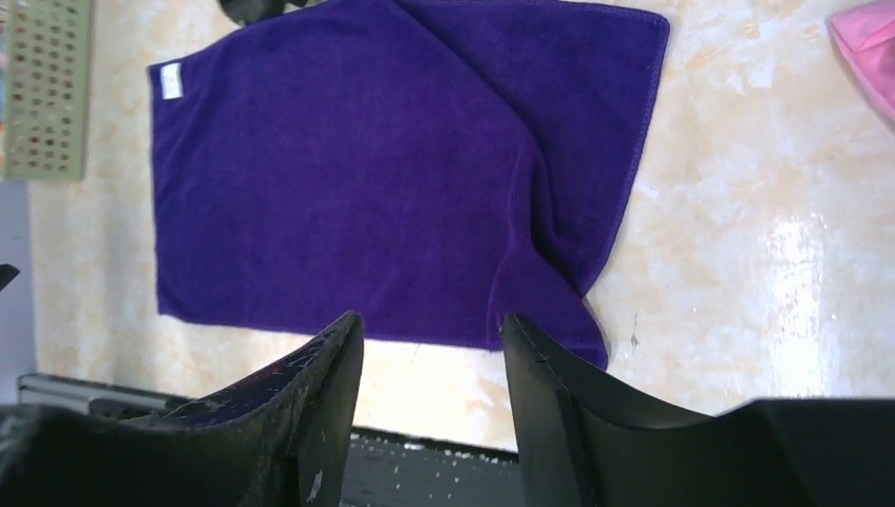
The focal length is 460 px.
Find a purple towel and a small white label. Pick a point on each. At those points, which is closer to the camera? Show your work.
Purple towel: at (399, 137), depth ≈ 36.9 cm
Small white label: at (172, 87), depth ≈ 50.0 cm
Comparison: 36.9 < 50.0
Closer: purple towel
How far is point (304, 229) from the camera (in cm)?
41.9
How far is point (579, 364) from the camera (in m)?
0.097
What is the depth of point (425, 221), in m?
0.360
